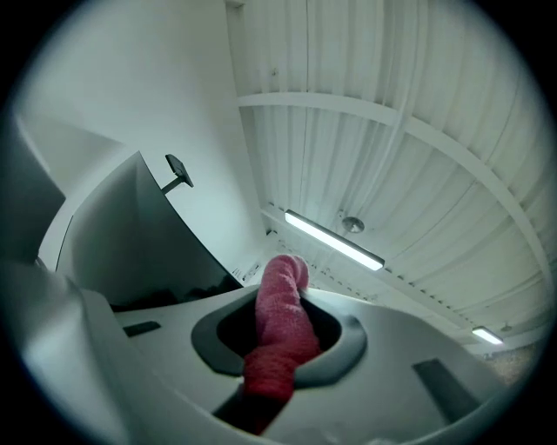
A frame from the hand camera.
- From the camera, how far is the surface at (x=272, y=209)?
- 2.35 m
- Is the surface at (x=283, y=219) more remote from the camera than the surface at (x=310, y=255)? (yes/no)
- no
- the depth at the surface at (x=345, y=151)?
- 0.96 m
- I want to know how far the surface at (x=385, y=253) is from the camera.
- 1.34 m
